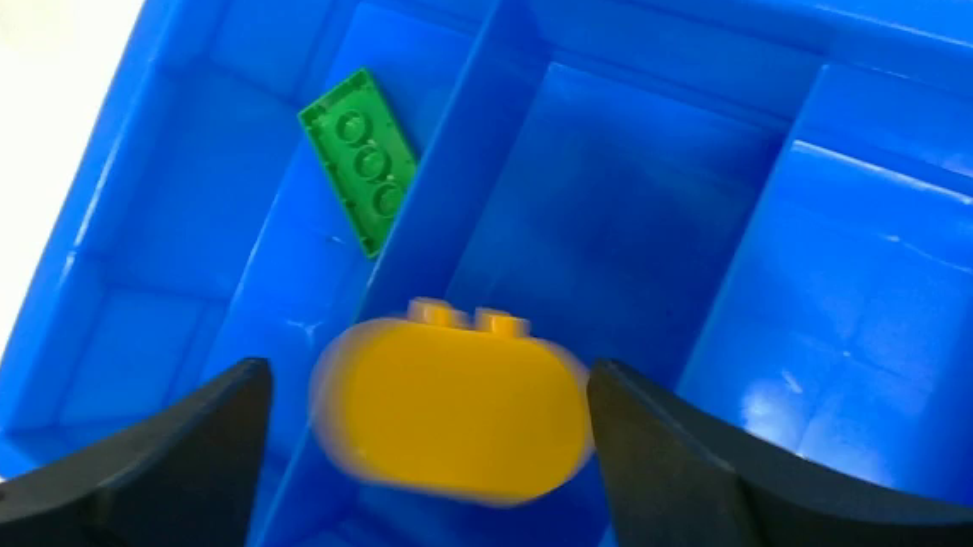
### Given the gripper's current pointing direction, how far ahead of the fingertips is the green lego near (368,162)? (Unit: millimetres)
About 112 millimetres, forward only.

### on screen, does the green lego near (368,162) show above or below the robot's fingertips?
The green lego near (368,162) appears above the robot's fingertips in the picture.

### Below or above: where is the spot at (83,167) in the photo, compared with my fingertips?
The spot at (83,167) appears above the fingertips in the photo.

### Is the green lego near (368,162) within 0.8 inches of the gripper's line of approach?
no

